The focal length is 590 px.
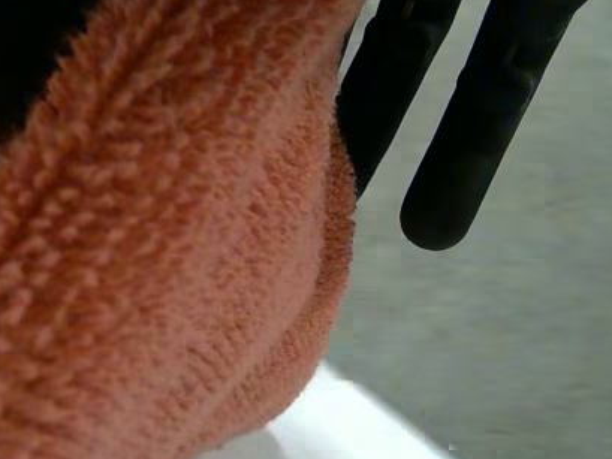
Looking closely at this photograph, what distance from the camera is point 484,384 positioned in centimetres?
65.7

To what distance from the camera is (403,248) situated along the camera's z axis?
0.589 m

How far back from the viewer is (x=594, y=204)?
0.679m

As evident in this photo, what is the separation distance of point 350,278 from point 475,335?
16.6cm

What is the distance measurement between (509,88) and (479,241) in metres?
0.518

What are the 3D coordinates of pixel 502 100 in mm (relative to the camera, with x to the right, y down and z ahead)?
(40, -27, 126)

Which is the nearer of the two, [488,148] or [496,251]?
[488,148]

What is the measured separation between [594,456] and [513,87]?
2.478 feet

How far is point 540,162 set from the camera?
640 millimetres

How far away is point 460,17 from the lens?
571 millimetres

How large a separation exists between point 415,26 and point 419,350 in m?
0.514

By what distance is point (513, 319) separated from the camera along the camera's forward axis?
25.92 inches

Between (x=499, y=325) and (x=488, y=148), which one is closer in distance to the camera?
(x=488, y=148)

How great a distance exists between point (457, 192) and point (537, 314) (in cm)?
59.5

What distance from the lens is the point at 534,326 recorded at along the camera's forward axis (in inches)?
26.44

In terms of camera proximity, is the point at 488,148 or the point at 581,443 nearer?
the point at 488,148

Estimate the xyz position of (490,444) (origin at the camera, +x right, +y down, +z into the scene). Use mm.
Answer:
(204, 240, 674)

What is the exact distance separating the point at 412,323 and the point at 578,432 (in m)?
0.287

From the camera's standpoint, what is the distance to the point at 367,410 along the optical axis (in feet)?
1.067

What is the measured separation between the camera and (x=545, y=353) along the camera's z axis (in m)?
0.685

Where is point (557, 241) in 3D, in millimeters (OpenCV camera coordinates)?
(271, 13, 665)
